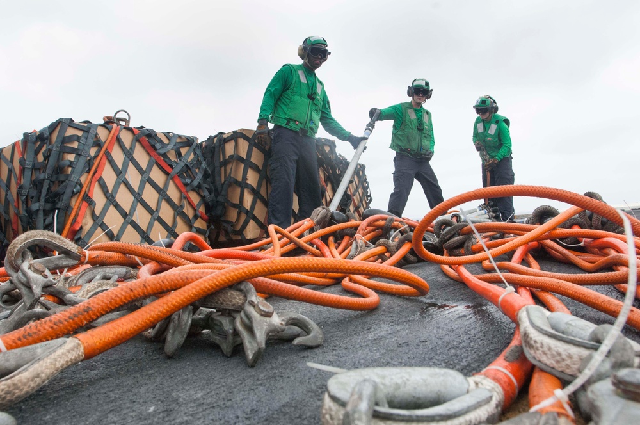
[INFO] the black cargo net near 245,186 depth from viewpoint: 3.72 m
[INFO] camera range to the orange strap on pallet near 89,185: 2.97 m
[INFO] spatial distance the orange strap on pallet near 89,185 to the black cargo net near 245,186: 1.18 m
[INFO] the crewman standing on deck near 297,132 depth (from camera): 3.81 m
